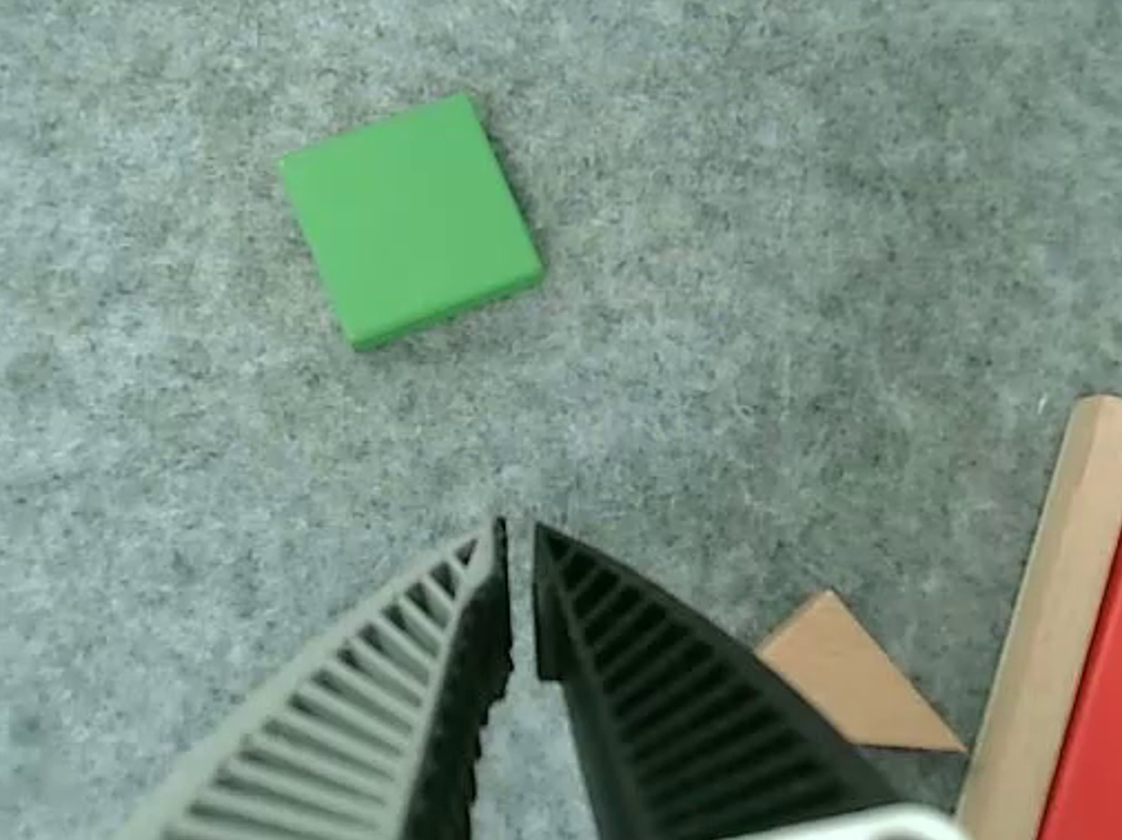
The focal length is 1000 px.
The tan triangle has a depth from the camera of 7 in.
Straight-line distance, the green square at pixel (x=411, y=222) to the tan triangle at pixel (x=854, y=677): 4 in.
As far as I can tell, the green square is 7 in from the camera.
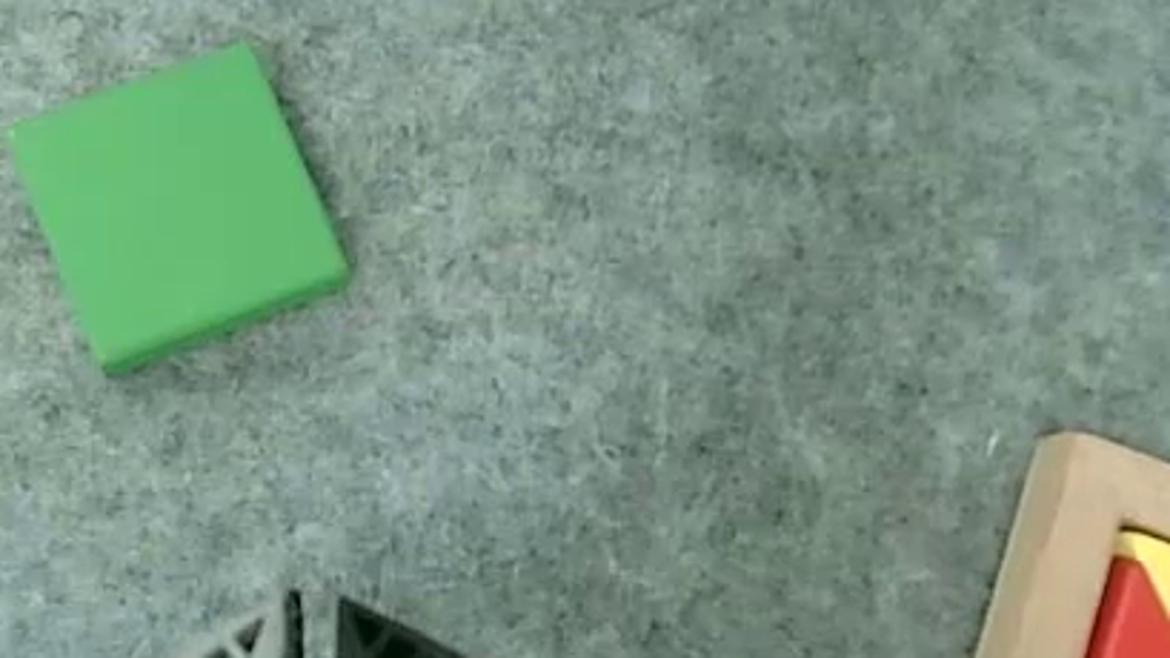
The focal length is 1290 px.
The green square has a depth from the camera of 7 in.
